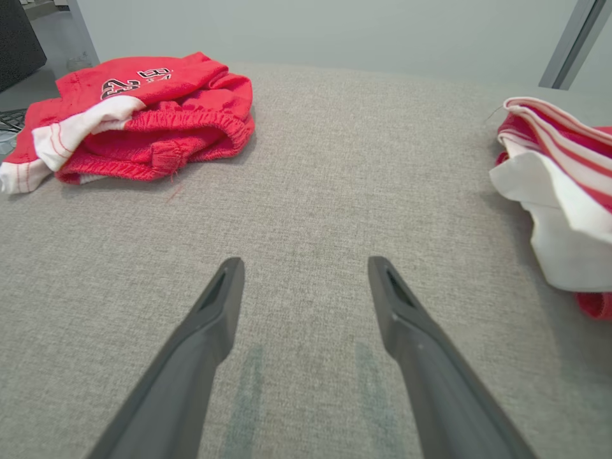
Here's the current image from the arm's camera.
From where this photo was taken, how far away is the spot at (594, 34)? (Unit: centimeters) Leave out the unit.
54.2
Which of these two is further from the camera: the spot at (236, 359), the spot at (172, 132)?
spot at (172, 132)
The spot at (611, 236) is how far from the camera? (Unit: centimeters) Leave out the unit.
12.4
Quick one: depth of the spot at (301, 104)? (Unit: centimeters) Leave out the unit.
29.5
